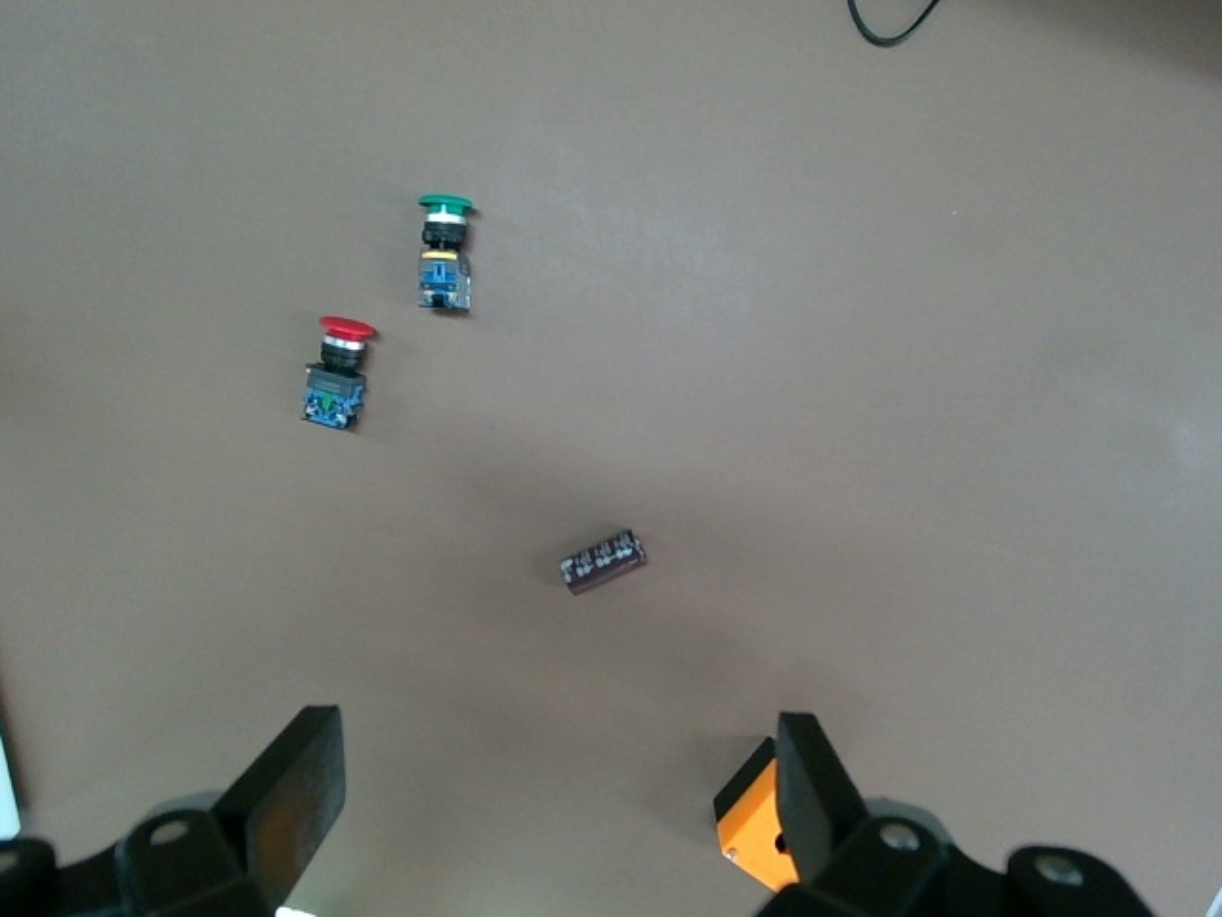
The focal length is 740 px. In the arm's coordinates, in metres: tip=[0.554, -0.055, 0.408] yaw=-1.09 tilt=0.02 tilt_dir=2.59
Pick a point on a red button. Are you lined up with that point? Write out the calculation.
Red button: pixel (338, 369)
Where the gripper would land: (607, 470)
Offset right in the image: about -0.195 m
Offset up in the image: about 0.080 m
Image right, in the arm's axes = (cos(yaw), sin(yaw)) = (cos(-1.09), sin(-1.09)) = (0.462, -0.887)
Image up, in the arm's axes = (-sin(yaw), cos(yaw)) = (0.887, 0.462)
Move = offset right * image right + offset up * image up = -0.195 * (0.462, -0.887) + 0.080 * (0.887, 0.462) = (-0.019, 0.210) m
Target = tip + move = (0.554, -0.055) + (-0.019, 0.210) = (0.535, 0.155) m
Distance to move = sqrt((-0.019)^2 + 0.210^2) = 0.211 m
Lined up (within 0.02 m)? 0.211 >= 0.02, so no
